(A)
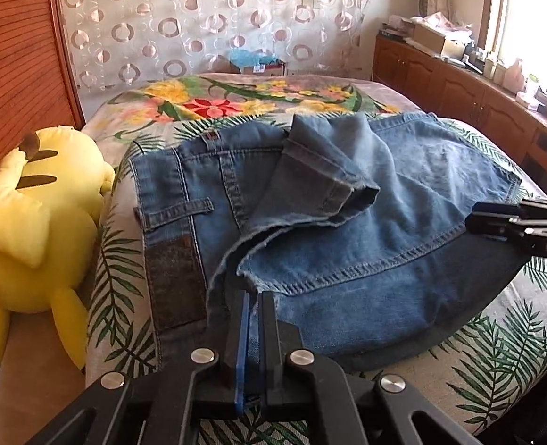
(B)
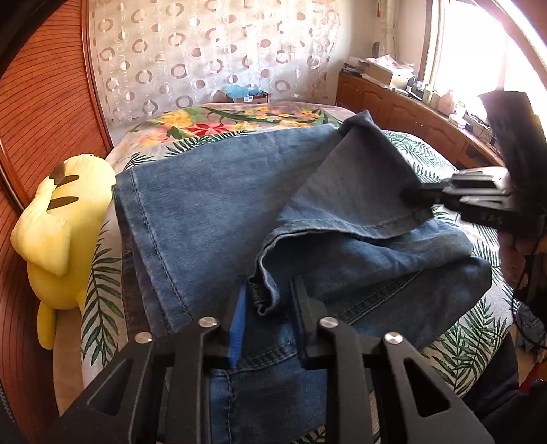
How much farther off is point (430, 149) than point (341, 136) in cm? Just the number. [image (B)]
18.8
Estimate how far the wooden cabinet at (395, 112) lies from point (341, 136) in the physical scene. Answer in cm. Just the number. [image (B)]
158.9
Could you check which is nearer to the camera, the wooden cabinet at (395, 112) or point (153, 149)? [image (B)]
point (153, 149)
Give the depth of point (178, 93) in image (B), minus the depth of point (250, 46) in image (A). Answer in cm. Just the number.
-26.2
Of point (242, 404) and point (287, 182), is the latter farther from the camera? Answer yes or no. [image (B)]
yes
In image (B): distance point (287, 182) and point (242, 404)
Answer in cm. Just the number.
15.4
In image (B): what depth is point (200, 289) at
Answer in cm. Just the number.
11.5
